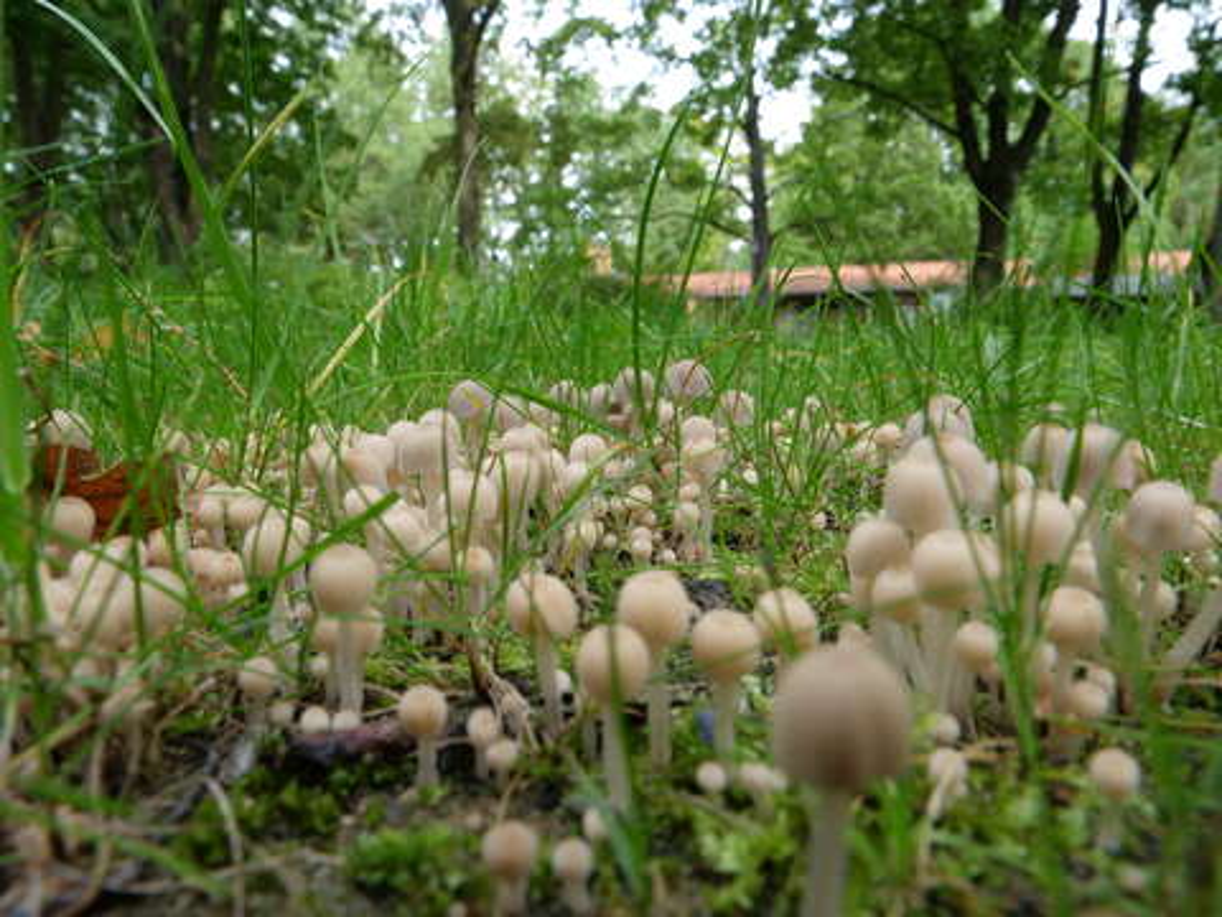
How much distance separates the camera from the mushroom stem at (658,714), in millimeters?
The mushroom stem at (658,714) sits about 136 millimeters away.
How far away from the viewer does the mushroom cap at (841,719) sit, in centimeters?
Estimated at 9.6 centimeters.
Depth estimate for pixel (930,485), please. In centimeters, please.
Looks like 13.6 centimeters.
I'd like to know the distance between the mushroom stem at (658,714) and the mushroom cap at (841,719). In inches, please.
My estimate is 1.7 inches.
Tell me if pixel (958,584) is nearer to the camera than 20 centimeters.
Yes.
